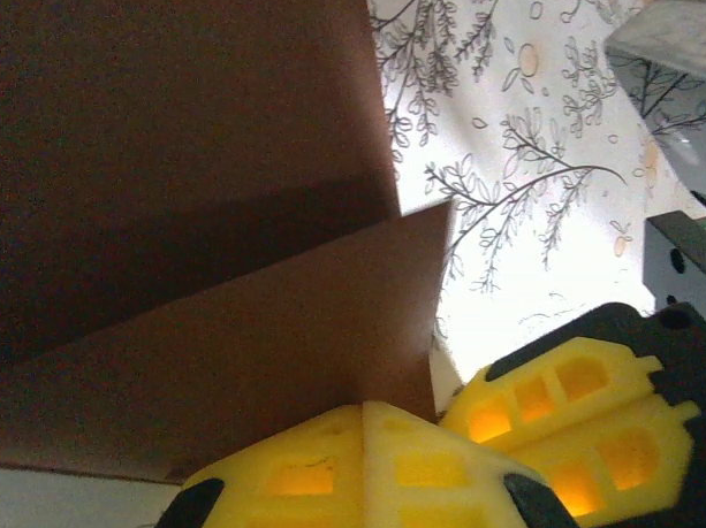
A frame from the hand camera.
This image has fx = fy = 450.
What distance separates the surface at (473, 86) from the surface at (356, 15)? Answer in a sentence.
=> The straight-line distance between the surface at (473, 86) and the surface at (356, 15) is 3.8 centimeters.
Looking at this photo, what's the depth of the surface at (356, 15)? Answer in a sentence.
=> From the lens, the surface at (356, 15) is about 8.6 centimeters away.
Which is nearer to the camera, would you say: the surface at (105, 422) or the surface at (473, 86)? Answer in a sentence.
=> Of the surface at (473, 86) and the surface at (105, 422), the one nearer the lens is the surface at (105, 422).
